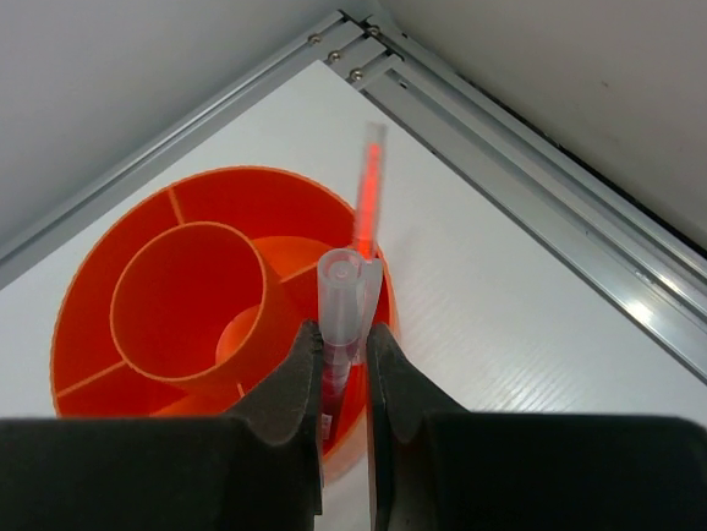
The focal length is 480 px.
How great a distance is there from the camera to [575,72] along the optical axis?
12.00 inches

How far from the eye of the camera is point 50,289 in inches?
13.08

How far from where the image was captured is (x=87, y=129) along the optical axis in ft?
1.199

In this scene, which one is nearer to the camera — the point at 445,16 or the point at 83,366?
the point at 83,366

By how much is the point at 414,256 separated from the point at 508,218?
6.8cm

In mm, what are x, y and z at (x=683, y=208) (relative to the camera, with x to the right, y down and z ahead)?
(210, -36, 302)

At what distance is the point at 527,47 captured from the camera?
0.324m

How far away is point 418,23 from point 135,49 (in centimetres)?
23.0

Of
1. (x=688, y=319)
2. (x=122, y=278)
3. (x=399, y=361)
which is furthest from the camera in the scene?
(x=688, y=319)

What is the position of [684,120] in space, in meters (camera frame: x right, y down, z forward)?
(0.185, -0.081, 0.264)

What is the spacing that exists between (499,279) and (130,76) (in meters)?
0.307

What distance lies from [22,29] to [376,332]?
0.319 metres

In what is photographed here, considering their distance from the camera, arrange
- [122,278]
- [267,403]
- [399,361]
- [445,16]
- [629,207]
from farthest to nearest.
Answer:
[445,16] > [629,207] > [122,278] > [399,361] > [267,403]

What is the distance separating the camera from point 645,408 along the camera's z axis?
0.800ft

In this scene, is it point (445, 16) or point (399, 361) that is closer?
point (399, 361)

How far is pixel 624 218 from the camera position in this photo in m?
0.307

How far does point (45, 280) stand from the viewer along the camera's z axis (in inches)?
13.22

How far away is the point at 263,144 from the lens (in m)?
0.354

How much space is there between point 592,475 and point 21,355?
0.370 meters

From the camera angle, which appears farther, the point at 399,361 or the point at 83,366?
the point at 83,366

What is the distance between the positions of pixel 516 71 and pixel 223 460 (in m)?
0.371

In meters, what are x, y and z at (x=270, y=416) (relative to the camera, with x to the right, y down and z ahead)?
(-0.013, 0.024, 0.078)

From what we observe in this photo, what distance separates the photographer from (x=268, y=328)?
17.4 cm
